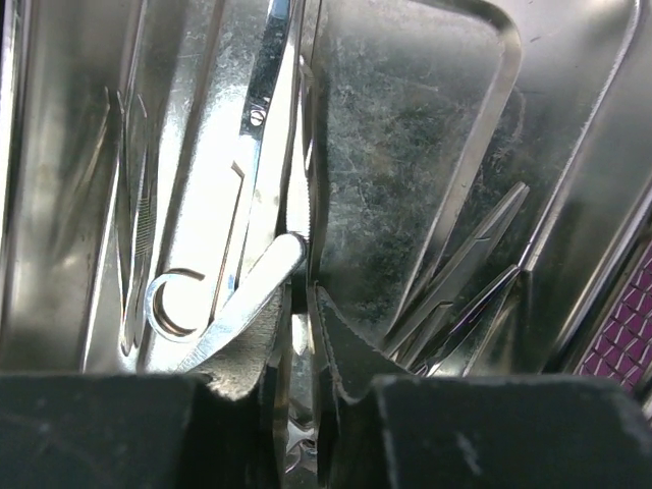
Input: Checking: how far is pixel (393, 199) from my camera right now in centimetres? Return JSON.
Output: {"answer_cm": 14.5}
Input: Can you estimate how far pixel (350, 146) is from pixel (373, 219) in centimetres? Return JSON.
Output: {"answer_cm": 2.5}
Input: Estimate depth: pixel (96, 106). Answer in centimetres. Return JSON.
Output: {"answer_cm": 15.2}
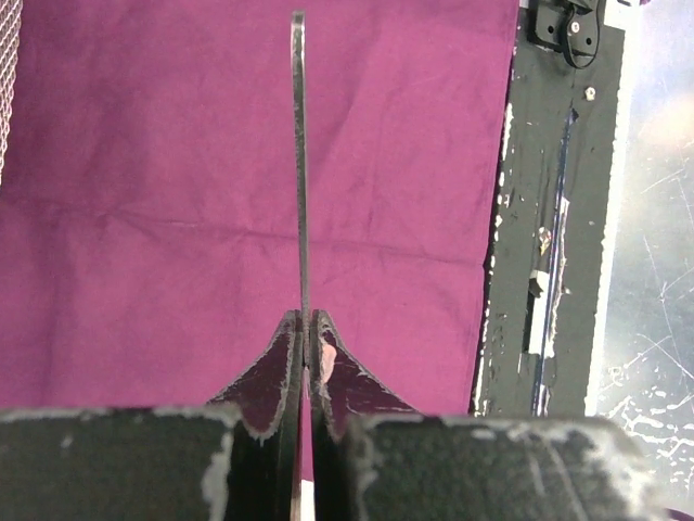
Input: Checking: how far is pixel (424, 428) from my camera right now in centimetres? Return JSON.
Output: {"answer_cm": 3.3}
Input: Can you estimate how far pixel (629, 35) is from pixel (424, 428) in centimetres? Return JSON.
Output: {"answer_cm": 50.5}
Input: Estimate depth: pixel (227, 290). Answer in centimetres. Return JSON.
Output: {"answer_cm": 30.6}
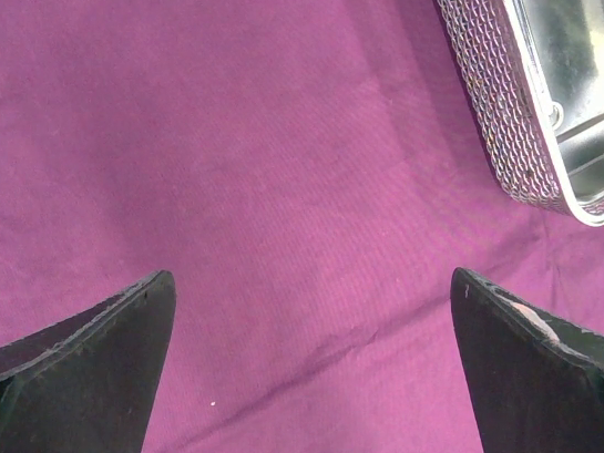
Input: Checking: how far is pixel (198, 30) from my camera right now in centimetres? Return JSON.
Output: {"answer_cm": 26.5}
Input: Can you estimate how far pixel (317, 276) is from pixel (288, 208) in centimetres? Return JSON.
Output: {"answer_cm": 4.7}
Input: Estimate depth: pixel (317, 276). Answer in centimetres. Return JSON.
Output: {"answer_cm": 30.2}
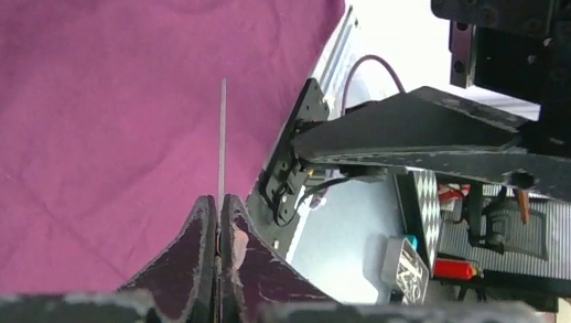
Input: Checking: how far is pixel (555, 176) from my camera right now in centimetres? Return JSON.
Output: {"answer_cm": 17.7}
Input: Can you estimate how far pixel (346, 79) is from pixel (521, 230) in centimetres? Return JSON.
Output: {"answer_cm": 317.6}
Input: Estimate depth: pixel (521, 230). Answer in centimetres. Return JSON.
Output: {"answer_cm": 350.6}
